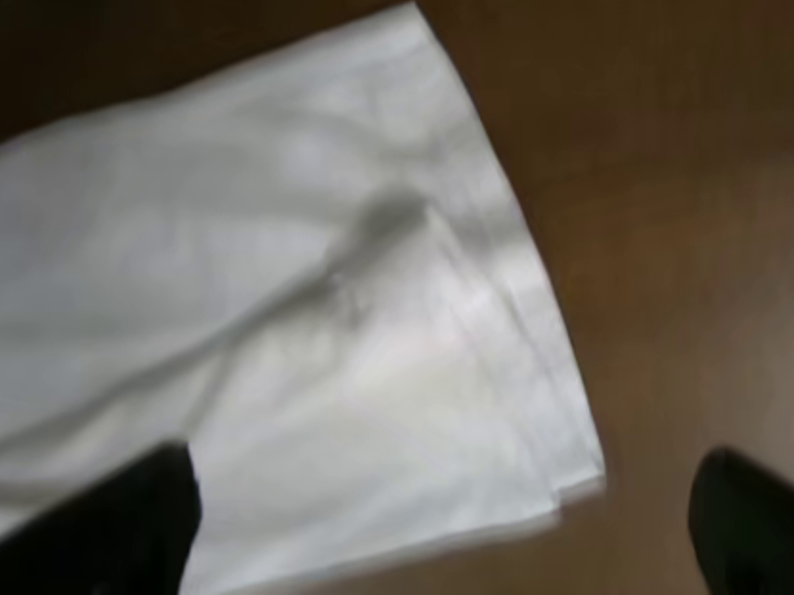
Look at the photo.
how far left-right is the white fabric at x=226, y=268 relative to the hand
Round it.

0.11 m to the left

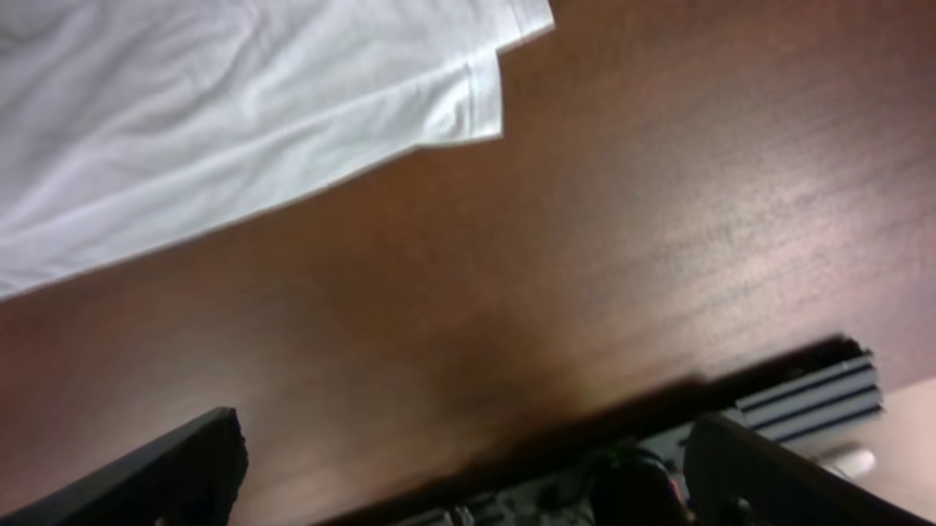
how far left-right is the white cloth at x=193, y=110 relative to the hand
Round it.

0.18 m to the left

